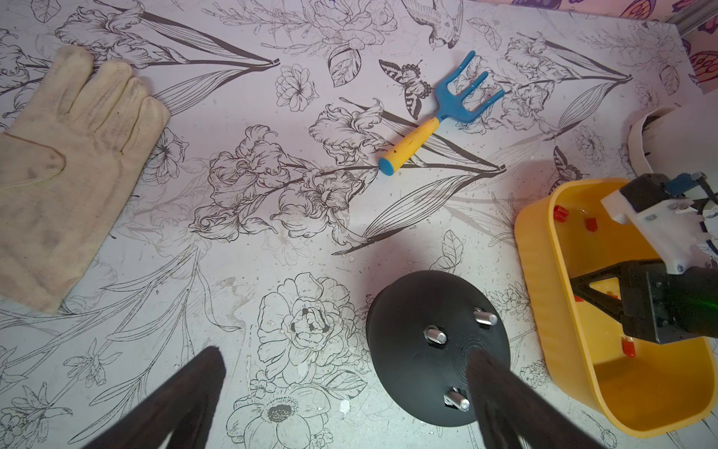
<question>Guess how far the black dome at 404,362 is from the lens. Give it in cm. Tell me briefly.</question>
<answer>Roughly 18 cm.</answer>
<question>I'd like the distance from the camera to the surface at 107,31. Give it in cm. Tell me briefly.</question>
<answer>Approximately 30 cm.</answer>
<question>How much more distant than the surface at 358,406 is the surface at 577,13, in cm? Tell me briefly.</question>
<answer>Around 19 cm deeper.</answer>
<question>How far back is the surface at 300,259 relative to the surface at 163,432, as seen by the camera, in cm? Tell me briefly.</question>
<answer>22 cm, approximately.</answer>
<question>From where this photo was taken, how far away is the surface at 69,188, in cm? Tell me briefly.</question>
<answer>Roughly 26 cm.</answer>
